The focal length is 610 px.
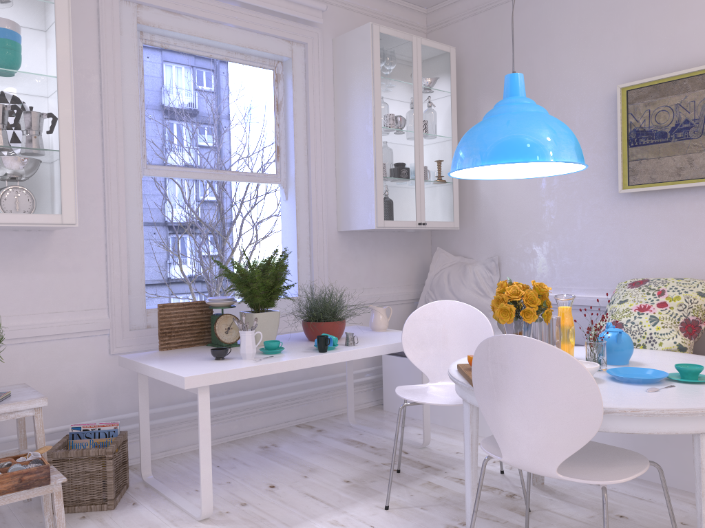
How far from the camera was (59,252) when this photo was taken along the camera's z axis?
3039 millimetres

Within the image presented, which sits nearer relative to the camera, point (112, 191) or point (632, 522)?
point (632, 522)

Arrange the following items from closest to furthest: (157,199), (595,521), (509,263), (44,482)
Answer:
(44,482) < (595,521) < (509,263) < (157,199)

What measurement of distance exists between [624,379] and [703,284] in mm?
1410

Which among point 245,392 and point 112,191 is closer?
point 112,191

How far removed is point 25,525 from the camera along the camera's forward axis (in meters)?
2.51

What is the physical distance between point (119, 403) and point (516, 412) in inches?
89.2

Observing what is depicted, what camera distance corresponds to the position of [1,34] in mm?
2525

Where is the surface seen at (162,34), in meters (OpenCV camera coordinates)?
(-1.09, -1.32, 3.51)

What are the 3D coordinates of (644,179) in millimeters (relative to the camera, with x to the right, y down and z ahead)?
(1654, -477, 3456)

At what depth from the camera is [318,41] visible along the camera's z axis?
13.3 ft

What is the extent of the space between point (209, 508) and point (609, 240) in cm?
270

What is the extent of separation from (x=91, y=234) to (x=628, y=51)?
3179mm

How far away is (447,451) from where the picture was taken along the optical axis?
3300 mm

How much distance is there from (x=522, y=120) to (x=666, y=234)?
1598 millimetres

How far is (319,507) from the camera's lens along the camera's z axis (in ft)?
8.60

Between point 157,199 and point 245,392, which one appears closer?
point 245,392

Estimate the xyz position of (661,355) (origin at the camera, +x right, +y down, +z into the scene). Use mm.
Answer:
(1288, 380, 2547)

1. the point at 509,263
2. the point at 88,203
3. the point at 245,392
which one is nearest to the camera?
the point at 88,203

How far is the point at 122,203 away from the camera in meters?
3.24

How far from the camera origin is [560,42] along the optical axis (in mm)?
3896

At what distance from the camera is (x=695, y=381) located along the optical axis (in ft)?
6.57

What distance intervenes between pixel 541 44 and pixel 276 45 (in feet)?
5.67
